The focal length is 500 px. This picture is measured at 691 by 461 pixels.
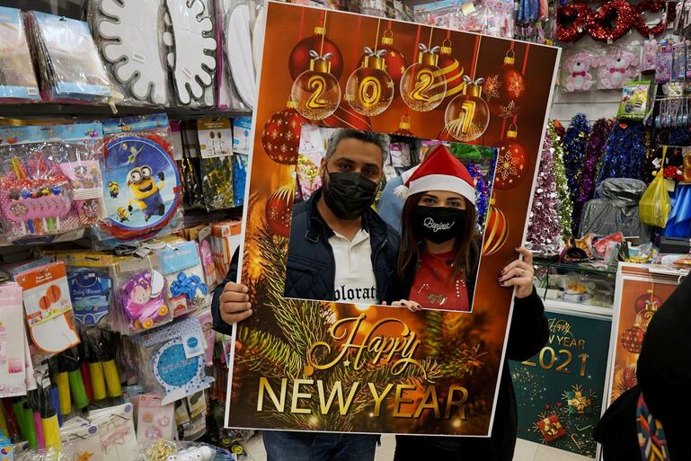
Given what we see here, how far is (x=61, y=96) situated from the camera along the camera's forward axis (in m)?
1.44

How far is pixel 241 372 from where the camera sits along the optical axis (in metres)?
0.92

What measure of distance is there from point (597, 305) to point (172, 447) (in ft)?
6.87

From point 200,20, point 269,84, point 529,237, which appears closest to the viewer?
point 269,84

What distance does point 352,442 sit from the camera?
1.14 metres

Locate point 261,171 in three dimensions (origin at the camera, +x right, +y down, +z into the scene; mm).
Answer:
(-149, -106, 886)

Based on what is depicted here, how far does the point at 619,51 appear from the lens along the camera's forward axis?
433 centimetres

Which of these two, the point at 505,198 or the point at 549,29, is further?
the point at 549,29

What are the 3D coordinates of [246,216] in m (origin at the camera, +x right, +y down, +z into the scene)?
(-0.18, -0.03, 0.89)

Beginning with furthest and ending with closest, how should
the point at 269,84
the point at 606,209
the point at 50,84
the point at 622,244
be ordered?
the point at 606,209 > the point at 622,244 > the point at 50,84 > the point at 269,84

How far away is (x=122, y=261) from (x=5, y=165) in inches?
18.9

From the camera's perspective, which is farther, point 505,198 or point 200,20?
point 200,20

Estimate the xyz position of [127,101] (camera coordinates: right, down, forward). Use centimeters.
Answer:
(-73, -43, 165)

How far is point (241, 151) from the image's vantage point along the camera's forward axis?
7.31 feet

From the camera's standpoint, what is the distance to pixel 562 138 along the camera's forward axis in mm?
4493

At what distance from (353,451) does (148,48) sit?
144cm

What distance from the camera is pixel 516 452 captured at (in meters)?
2.57

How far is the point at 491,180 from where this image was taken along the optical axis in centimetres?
95

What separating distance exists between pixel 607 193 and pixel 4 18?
4.02 metres

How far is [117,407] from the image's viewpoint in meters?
1.84

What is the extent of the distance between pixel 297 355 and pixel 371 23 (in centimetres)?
62

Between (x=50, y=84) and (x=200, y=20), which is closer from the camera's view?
(x=50, y=84)

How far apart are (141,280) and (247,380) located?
3.34ft
